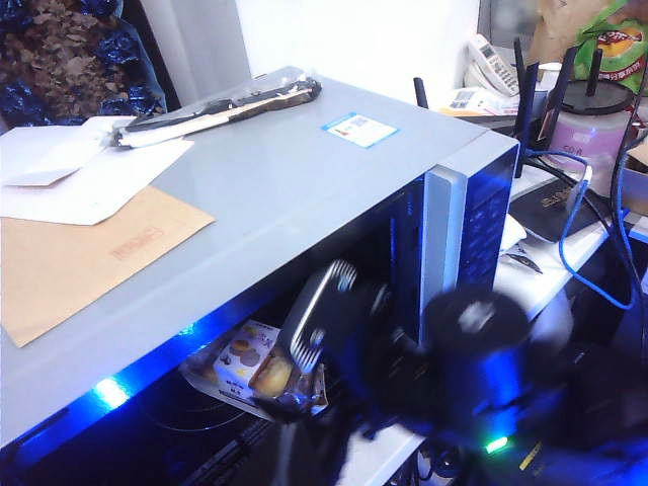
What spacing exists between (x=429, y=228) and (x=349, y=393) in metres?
0.165

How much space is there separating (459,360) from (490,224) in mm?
217

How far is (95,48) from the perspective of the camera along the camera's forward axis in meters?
0.579

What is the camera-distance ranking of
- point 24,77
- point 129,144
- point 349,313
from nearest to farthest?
point 349,313
point 129,144
point 24,77

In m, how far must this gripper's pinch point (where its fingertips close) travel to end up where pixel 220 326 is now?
0.195

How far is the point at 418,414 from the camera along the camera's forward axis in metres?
0.305

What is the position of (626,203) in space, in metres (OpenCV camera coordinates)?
(0.458, -0.064, 0.721)

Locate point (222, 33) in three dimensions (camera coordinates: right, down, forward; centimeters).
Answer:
(-16.0, -30.5, 66.9)

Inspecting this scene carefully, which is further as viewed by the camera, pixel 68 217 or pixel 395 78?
pixel 395 78

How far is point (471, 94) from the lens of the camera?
101.5cm

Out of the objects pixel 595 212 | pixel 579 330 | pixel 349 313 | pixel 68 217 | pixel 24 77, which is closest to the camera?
pixel 349 313

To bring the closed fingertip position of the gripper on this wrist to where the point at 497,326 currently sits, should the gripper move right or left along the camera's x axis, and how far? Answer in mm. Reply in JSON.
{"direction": "right", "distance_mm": 93}

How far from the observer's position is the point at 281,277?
30.2 centimetres

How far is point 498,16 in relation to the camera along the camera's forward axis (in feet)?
3.780

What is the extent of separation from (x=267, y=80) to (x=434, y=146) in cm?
24.5

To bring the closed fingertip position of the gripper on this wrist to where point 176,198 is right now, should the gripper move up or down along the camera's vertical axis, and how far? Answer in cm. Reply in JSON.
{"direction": "up", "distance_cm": 7.4}

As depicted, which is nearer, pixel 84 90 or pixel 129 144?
pixel 129 144

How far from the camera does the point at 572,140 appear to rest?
79.6 centimetres

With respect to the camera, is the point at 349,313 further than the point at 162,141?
No

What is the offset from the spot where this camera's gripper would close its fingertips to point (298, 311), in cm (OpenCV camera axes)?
(-1.2, 0.3, 18.7)

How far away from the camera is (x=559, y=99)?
0.765 meters

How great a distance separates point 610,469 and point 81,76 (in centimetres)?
65.6

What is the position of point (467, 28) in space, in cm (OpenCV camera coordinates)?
(30.0, -48.0, 103.0)

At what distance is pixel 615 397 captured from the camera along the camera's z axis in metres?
0.243

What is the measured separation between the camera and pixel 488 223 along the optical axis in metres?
0.426

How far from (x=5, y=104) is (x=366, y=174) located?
44.5 cm

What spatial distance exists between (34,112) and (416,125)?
17.81 inches
